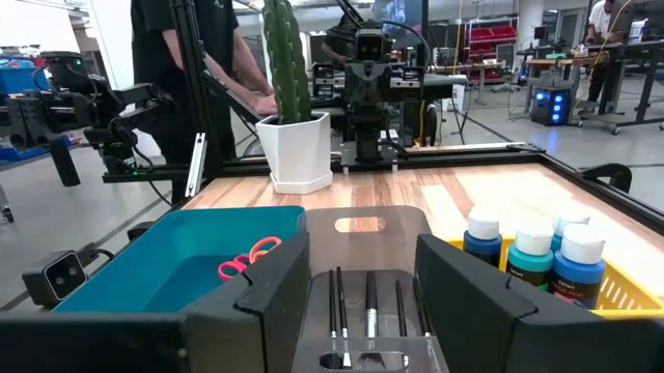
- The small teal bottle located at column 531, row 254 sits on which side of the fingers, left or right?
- Right
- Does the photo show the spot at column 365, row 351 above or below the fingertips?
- Below
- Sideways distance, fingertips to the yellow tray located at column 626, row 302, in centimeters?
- Right: 24 cm
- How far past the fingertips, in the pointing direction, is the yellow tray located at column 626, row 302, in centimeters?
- 13 cm
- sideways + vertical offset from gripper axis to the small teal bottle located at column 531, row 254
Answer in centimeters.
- Right: 15 cm / down: 9 cm
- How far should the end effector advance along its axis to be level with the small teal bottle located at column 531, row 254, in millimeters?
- 144 mm
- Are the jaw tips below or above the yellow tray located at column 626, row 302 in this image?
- Above
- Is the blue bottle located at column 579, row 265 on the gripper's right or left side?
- Right
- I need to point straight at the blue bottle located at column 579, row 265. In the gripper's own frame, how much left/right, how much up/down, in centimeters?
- Right: 18 cm / down: 9 cm
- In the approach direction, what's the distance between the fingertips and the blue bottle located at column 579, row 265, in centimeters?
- 13 cm
